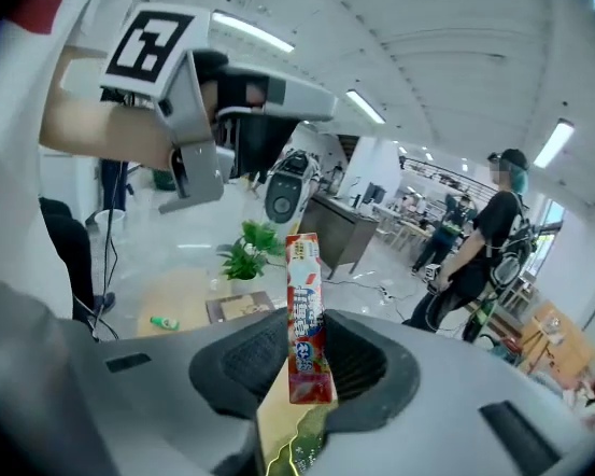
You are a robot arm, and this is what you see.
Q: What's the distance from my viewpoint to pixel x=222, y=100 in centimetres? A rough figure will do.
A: Roughly 9 centimeters
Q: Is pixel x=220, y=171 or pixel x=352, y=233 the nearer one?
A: Pixel x=220, y=171
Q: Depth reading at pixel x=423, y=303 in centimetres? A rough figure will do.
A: Roughly 90 centimeters
